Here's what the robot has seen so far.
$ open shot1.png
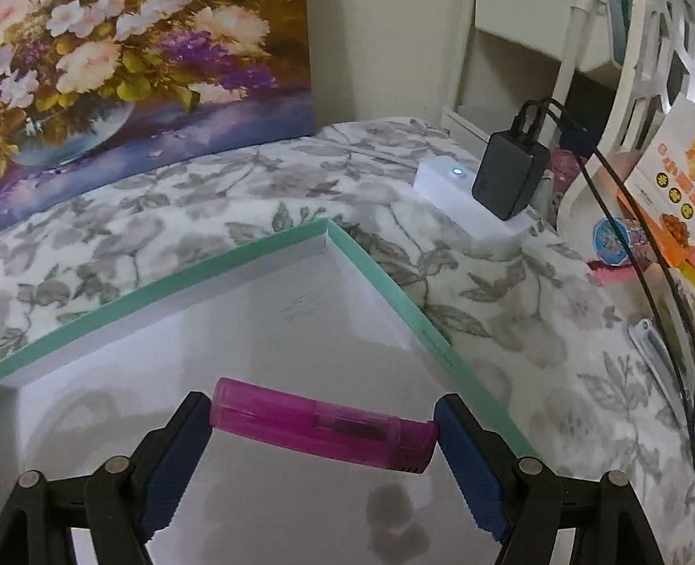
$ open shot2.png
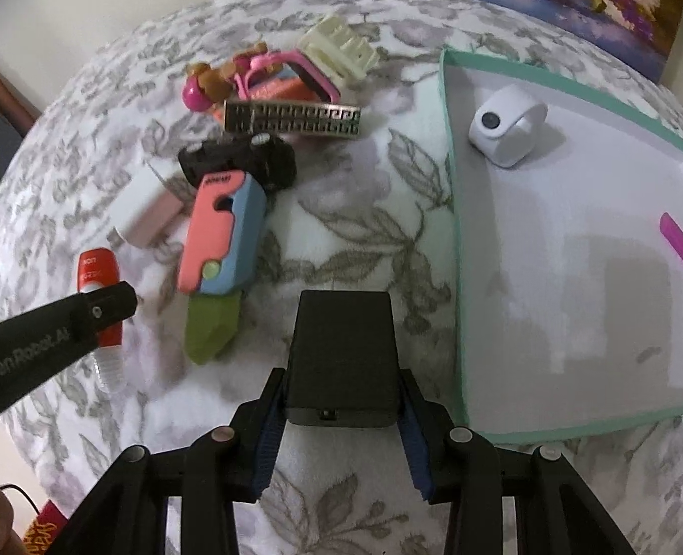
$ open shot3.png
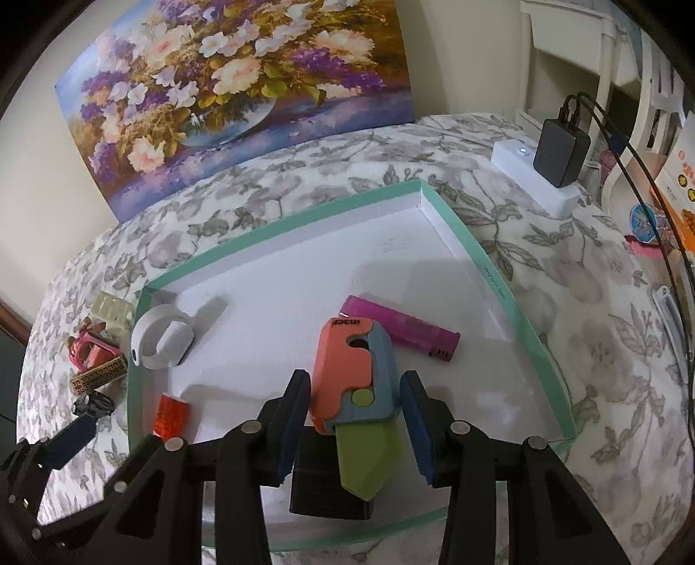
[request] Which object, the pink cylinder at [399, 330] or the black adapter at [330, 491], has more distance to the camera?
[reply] pink cylinder
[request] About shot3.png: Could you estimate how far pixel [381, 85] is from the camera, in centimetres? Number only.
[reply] 28.5
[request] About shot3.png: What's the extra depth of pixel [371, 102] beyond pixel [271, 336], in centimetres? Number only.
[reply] 11.8
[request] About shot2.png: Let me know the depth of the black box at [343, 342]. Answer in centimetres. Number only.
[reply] 10.8
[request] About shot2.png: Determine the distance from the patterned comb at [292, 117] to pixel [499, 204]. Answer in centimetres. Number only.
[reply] 12.4
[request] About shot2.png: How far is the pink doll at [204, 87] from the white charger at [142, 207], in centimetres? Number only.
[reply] 10.1
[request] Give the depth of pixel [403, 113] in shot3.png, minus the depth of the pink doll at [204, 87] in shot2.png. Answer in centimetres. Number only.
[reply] 14.3
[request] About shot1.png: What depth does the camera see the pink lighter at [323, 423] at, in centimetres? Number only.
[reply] 10.0
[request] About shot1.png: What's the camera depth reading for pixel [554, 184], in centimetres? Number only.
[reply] 43.8
